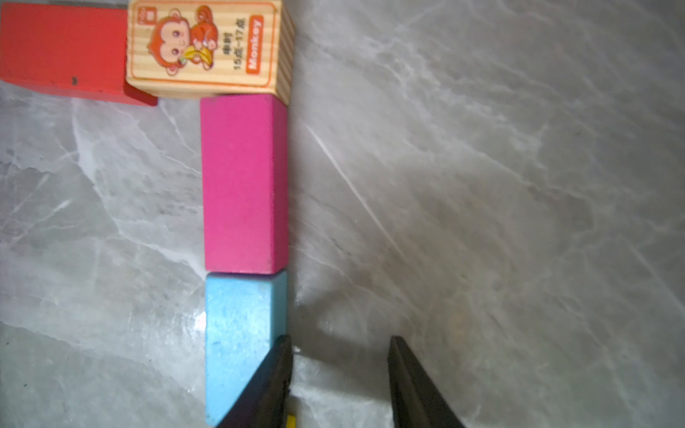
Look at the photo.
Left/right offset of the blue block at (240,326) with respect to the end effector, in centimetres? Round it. left: 4 cm
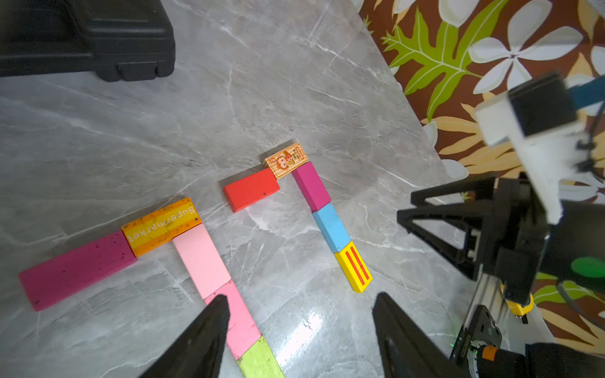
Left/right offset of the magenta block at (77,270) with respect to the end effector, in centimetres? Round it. left: 17 cm
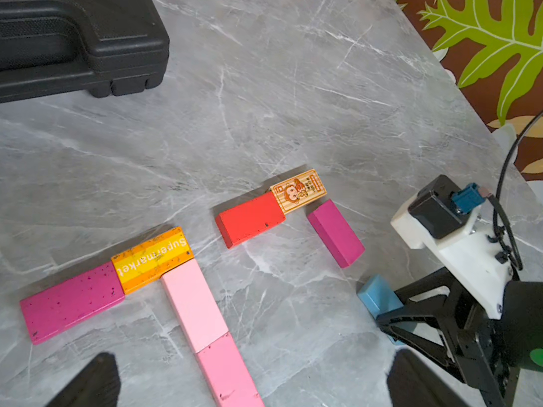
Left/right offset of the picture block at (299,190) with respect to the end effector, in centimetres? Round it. right: 5 cm
